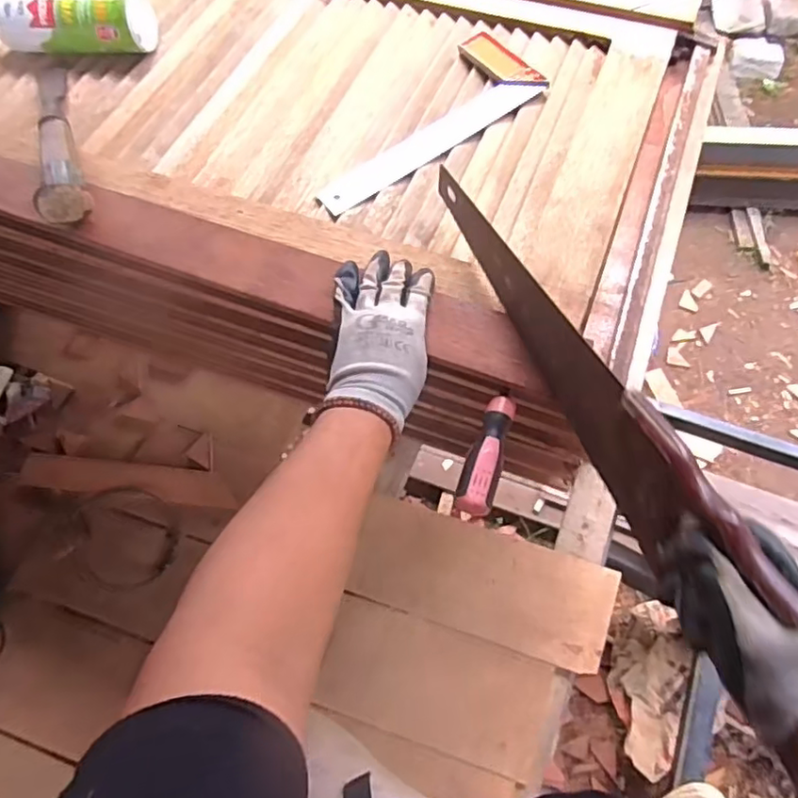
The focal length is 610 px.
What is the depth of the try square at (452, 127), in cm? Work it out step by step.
Opposite edges: (316, 201), (531, 66)
Real size ≈ 29.0 cm
Apparent size = √((531 - 316)² + (201 - 66)²) = 254 px
Depth = focal length × real size / apparent size = 610 × 29.0 / 254 = 69.6 cm
